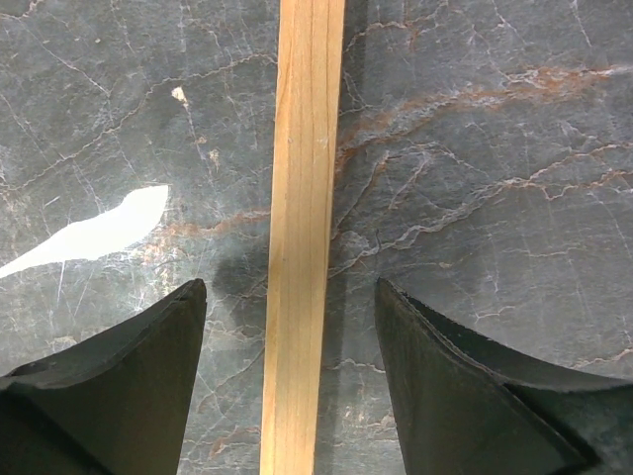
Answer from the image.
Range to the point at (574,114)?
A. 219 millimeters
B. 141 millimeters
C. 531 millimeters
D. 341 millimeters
B
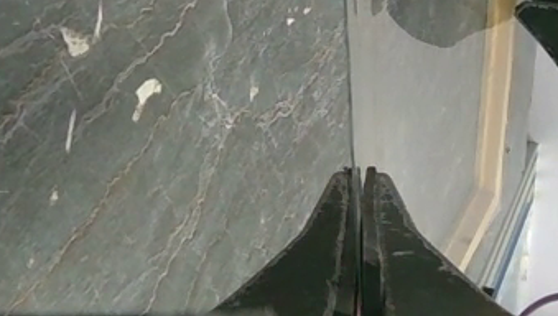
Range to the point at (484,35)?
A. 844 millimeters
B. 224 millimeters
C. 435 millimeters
C
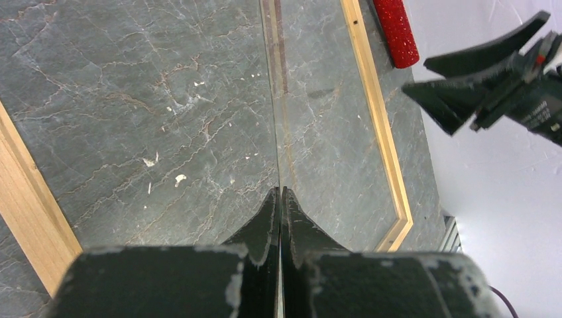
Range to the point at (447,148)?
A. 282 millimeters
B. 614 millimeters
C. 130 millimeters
B
